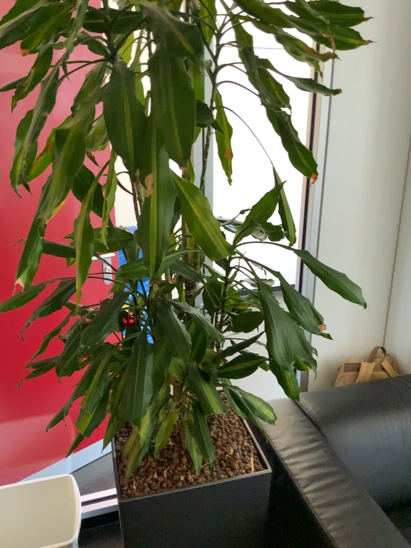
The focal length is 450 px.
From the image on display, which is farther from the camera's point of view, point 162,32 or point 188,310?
point 188,310

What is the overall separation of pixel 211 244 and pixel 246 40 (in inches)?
21.0

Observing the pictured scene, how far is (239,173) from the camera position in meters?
4.02

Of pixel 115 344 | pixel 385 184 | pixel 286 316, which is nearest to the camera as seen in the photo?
pixel 286 316

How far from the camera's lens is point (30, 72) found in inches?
35.5

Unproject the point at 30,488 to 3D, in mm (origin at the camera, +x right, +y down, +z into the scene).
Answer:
(-658, 830, 1713)

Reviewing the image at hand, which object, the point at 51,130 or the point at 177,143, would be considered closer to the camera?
the point at 177,143

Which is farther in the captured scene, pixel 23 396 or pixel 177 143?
pixel 23 396

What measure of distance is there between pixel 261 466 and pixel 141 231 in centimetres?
78

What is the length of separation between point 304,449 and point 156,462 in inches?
18.3

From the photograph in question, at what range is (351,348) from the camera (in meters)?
1.99

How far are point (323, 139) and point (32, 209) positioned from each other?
3.83 feet

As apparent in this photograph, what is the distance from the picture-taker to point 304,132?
179 centimetres

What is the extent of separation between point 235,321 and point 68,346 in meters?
0.46

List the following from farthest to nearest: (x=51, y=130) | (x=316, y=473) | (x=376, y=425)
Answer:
(x=376, y=425), (x=316, y=473), (x=51, y=130)

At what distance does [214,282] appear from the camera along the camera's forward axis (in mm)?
1166

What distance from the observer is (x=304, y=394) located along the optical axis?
1683 mm

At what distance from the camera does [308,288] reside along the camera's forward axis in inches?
73.8

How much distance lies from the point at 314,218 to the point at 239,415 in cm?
97

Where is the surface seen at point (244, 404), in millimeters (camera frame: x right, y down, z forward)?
(90, 311, 1033)

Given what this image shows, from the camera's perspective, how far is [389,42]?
5.36 feet

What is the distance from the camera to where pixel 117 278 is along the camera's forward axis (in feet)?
3.03

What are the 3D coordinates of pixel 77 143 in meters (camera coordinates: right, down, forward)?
(-0.20, -0.19, 0.69)
